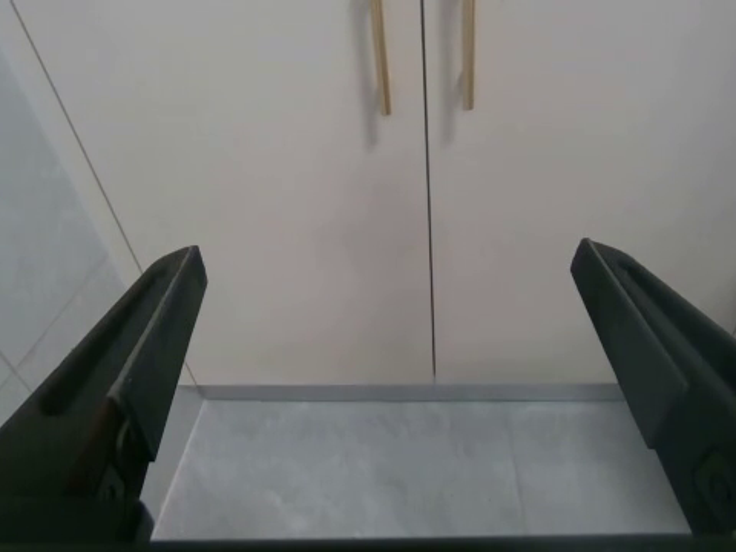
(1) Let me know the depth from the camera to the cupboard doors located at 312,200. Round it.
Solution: 61 cm
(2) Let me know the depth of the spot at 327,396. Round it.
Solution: 92 cm
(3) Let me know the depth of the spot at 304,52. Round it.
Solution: 50 cm
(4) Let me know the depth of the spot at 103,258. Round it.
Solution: 66 cm
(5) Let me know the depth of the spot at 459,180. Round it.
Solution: 58 cm
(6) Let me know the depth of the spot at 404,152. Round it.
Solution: 56 cm
